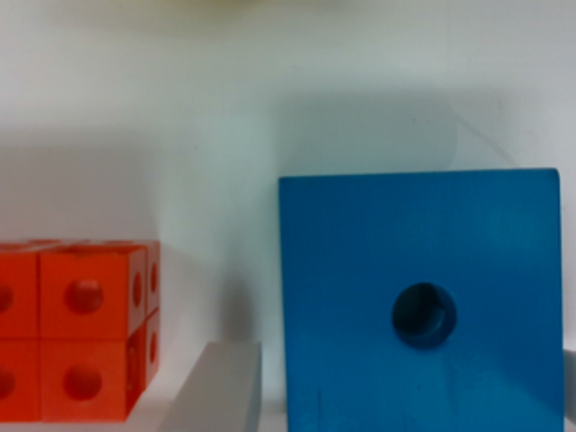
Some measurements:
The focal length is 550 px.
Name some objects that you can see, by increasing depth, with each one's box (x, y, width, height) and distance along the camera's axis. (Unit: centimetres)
- red cube block: [0, 243, 58, 95]; 11.8 cm
- red cube block: [0, 340, 40, 83]; 11.8 cm
- red cube block: [41, 331, 103, 92]; 12.0 cm
- red cube block: [40, 245, 108, 95]; 12.1 cm
- blue block: [279, 169, 284, 263]; 14.4 cm
- red cube block: [144, 310, 16, 77]; 14.6 cm
- red cube block: [146, 241, 14, 76]; 14.6 cm

